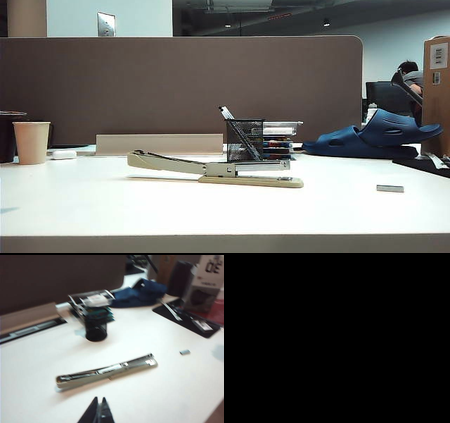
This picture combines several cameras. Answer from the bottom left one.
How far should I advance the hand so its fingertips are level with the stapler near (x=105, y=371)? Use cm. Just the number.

27

